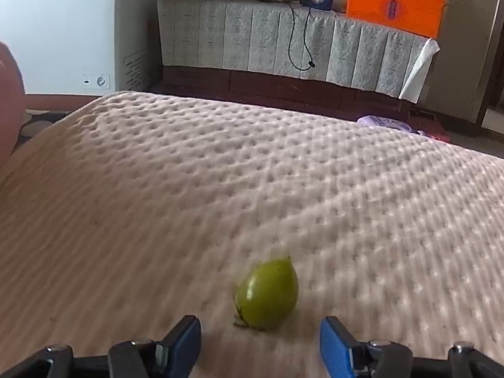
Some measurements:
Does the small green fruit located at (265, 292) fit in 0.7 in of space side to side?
no
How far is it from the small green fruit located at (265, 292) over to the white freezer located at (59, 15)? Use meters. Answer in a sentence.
The 3D distance between the small green fruit located at (265, 292) and the white freezer located at (59, 15) comes to 1.688 m.
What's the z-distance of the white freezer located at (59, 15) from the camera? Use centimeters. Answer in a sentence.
The depth of the white freezer located at (59, 15) is 125.3 cm.
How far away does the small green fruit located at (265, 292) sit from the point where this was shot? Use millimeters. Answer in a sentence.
Along the camera's viewing axis, the small green fruit located at (265, 292) is 169 mm out.
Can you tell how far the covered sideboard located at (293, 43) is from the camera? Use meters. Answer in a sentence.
In camera coordinates, the covered sideboard located at (293, 43) has a depth of 1.465 m.
